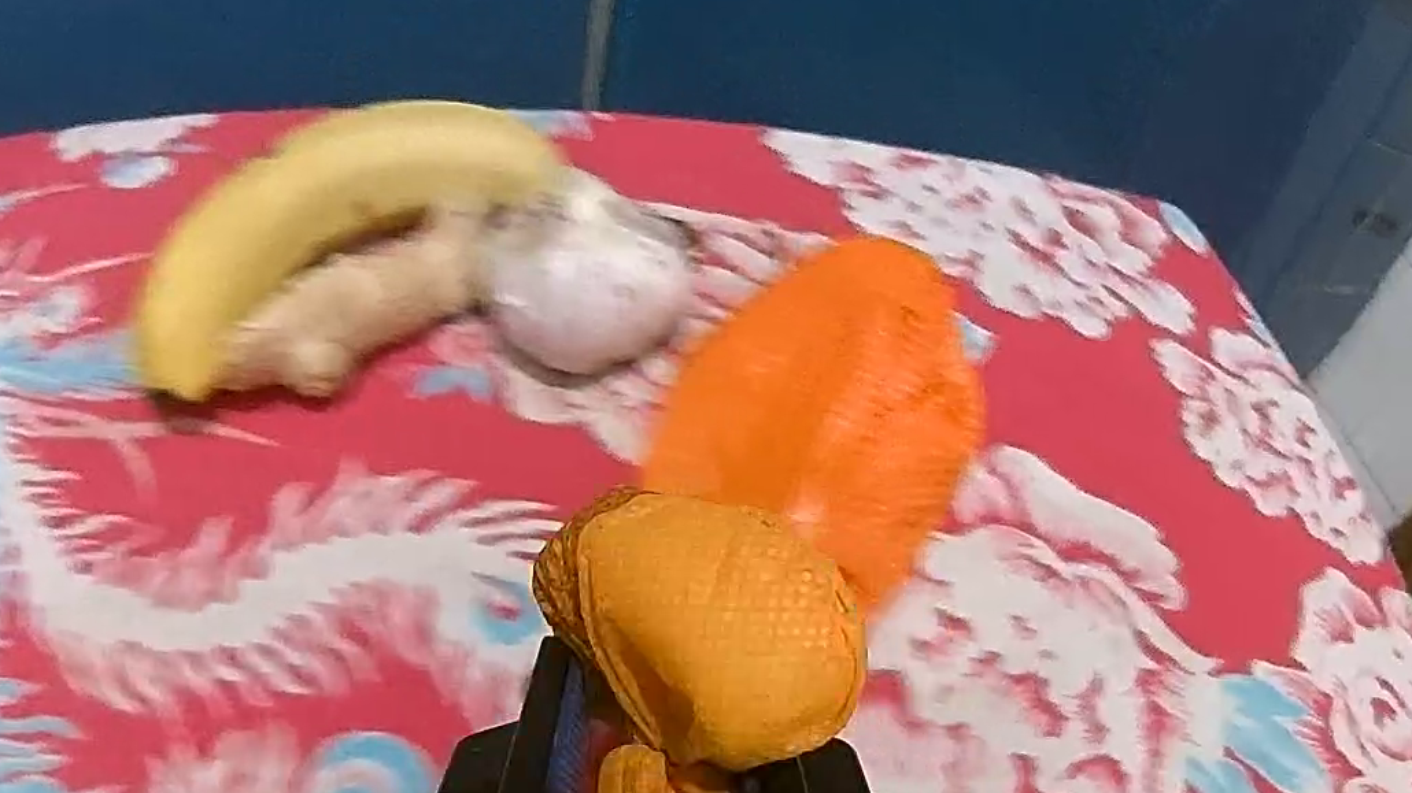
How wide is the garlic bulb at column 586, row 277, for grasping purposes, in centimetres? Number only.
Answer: 5.4
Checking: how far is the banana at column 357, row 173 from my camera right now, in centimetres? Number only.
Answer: 22.2
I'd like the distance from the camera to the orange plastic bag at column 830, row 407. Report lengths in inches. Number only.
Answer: 7.0
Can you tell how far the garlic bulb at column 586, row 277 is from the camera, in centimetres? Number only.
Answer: 19.9
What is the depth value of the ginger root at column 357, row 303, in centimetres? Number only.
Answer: 20.0
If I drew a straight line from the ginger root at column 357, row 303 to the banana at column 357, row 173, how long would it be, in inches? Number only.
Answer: 1.9
